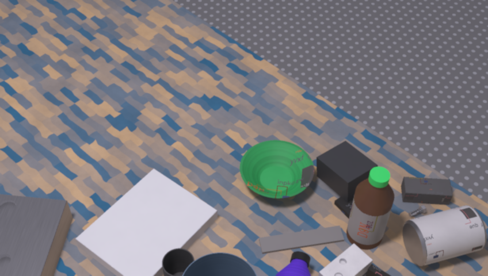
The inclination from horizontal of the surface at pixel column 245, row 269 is 90°.
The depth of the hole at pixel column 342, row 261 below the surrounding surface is 0.7 centimeters.
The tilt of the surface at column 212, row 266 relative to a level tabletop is 90°.
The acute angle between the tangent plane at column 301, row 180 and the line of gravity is 47°.
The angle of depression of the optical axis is 49°.
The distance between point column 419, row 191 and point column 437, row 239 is 12.8 centimeters.
